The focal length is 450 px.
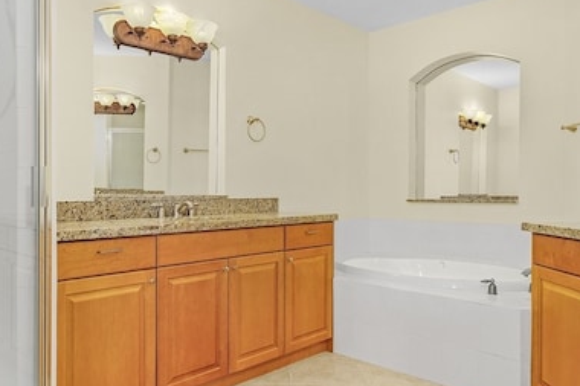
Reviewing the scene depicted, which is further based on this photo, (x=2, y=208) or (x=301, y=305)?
(x=301, y=305)

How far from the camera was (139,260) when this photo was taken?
6.06 feet

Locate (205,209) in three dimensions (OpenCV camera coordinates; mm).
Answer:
(-526, 102, 2749)

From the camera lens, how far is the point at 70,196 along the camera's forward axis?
2.19m

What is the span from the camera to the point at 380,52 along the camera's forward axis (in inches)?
150

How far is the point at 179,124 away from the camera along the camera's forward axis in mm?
2732

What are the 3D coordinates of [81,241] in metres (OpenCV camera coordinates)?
(-0.79, 0.18, 1.67)

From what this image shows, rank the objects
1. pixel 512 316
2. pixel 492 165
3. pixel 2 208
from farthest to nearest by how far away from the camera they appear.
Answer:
pixel 492 165
pixel 512 316
pixel 2 208

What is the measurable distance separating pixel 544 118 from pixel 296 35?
183 centimetres

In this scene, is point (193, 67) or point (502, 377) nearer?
point (502, 377)

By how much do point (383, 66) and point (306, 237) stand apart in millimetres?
1929

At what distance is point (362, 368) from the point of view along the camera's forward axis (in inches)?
98.7

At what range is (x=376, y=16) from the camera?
3523 mm

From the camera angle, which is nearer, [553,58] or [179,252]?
[179,252]

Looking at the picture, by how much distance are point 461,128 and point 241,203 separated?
2028 millimetres

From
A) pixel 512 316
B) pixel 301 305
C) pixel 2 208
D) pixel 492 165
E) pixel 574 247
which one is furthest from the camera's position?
pixel 492 165

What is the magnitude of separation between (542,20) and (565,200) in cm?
122

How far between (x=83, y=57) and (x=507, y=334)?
2.47 meters

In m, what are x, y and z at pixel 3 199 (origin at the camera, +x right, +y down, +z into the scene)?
(-0.93, 0.02, 1.43)

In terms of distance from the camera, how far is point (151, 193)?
256 cm

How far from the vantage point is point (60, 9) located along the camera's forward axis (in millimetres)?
2128

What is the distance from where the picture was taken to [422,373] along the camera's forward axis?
237 centimetres

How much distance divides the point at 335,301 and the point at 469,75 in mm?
2175
